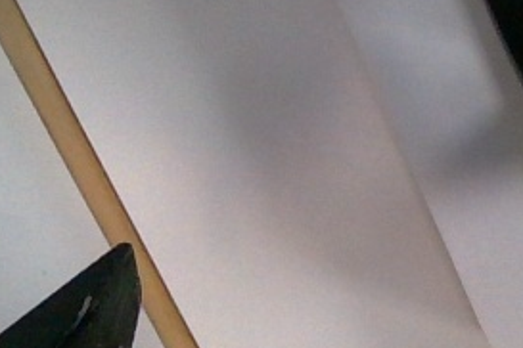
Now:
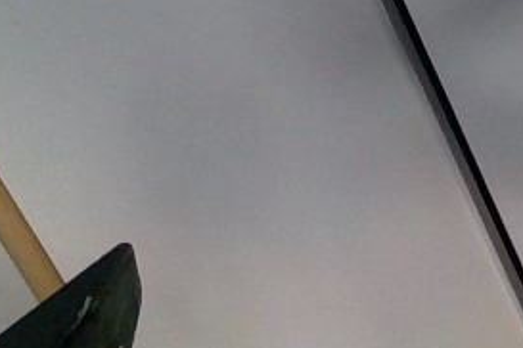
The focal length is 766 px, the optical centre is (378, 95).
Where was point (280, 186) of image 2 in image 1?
[361, 228]
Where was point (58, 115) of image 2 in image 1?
[182, 167]
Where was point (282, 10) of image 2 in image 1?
[372, 98]
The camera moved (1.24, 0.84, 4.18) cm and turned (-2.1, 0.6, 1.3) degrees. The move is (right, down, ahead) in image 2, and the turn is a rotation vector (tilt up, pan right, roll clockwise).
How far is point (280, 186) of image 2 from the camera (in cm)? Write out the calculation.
In image 1: (361, 228)
Lens distortion: small
Without the rotation = (361, 228) rotated by (2.1, -0.6, -1.3) degrees = (356, 200)
Parallax in x = 356 − 280 = 76 px
Pixels from centre = 356 − 378 = -22 px
Depth = (focal length × move right − pixels from centre × move ahead) ÷ parallax = (766 × 1.24 − (-22) × 4.18) ÷ 76 = (949.84 − (-91.96)) ÷ 76 = 1041.8 ÷ 76 = 13.7 cm
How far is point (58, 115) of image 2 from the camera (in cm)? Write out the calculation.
In image 1: (182, 167)
Lens distortion: small
Without the rotation = (182, 167) rotated by (2.1, -0.6, -1.3) degrees = (175, 143)
Parallax in x = 175 − 58 = 117 px
Pixels from centre = 175 − 378 = -203 px
Depth = (focal length × move right − pixels from centre × move ahead) ÷ parallax = (766 × 1.24 − (-203) × 4.18) ÷ 117 = (949.84 − (-848.54)) ÷ 117 = 1798.38 ÷ 117 = 15.4 cm
